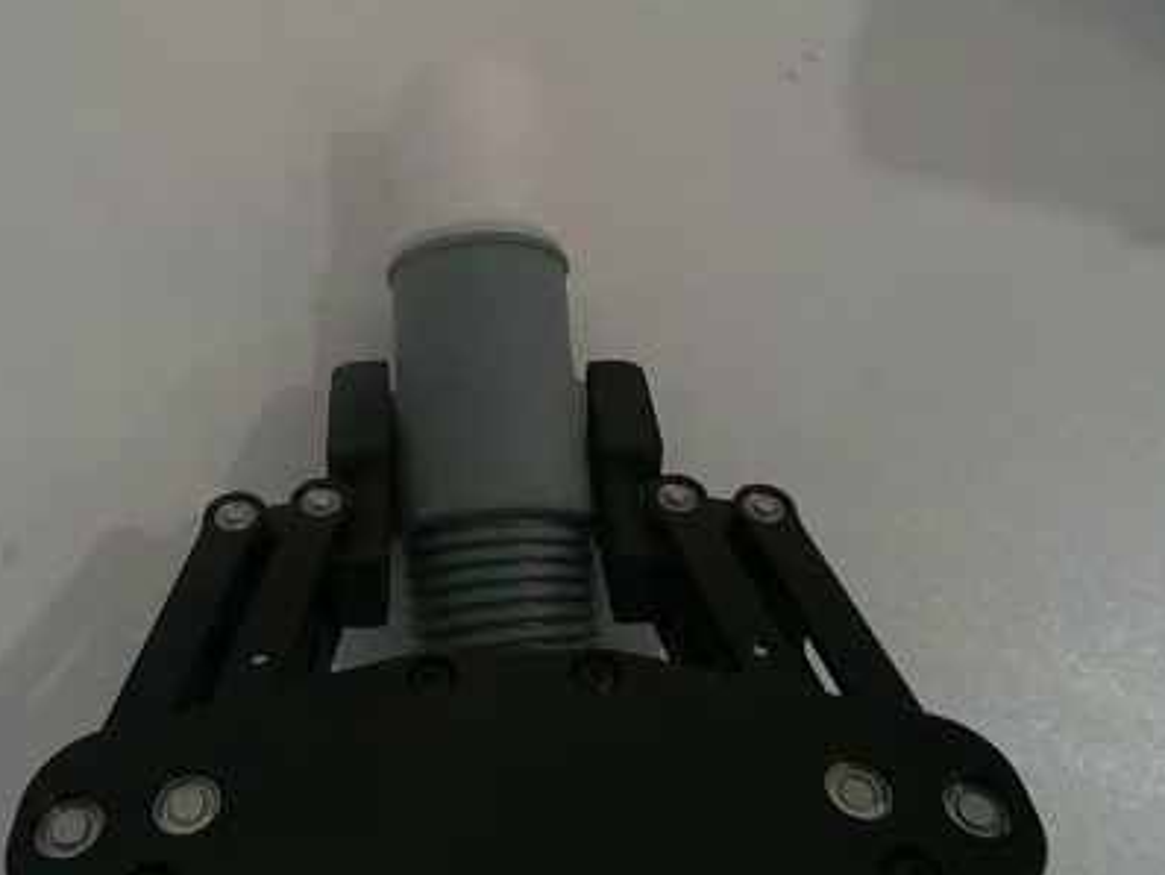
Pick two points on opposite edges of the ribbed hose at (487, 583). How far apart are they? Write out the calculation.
Actual span: about 2.3 cm
Edges: (413, 585), (595, 581)
Span in the image = sqrt((595 - 413)^2 + (585 - 581)^2) = 182 px
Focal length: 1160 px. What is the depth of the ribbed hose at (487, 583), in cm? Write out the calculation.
Distance = focal length * actual span / span in the image = 1160 * 2.3 / 182 = 14.7 cm
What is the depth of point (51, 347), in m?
0.161
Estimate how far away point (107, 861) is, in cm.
8.8
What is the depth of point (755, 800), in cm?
9.1
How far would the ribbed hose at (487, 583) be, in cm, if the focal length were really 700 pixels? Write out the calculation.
Distance = focal length * actual span / span in the image = 700 * 2.3 / 182 = 8.8 cm
